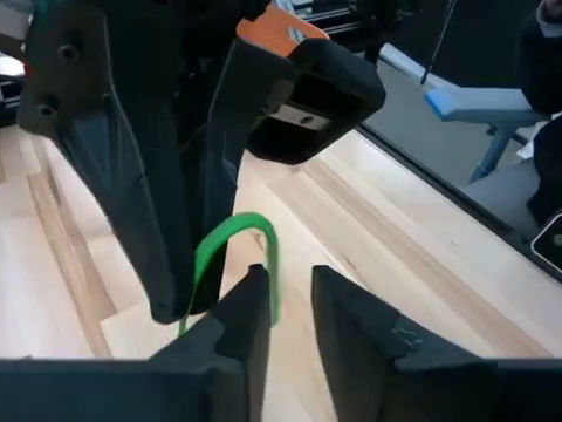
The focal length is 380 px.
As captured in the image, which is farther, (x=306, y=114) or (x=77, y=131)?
(x=306, y=114)

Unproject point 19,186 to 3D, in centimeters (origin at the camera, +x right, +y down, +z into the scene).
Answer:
(-24.0, -2.2, 33.1)

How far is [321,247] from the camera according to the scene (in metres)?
0.316

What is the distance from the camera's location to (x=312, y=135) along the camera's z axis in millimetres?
184

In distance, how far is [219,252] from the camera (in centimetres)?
10.2

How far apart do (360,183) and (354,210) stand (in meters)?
0.038

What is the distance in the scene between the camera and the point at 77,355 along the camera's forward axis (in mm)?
234

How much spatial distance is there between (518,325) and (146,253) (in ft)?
0.939

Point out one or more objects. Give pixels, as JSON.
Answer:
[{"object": "band", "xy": [272, 267]}]

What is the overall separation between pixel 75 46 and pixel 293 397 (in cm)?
21.7

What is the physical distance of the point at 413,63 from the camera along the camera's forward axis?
249.2cm

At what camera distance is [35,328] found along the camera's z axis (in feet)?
0.796

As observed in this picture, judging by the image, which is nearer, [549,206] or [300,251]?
[300,251]

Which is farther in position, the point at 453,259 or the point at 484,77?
the point at 484,77

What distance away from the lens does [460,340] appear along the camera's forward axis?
269mm

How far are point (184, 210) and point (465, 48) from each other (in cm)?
256.1

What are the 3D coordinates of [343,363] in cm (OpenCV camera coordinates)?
(1.3, 3.1, 7.8)

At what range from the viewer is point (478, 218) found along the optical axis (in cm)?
35.5
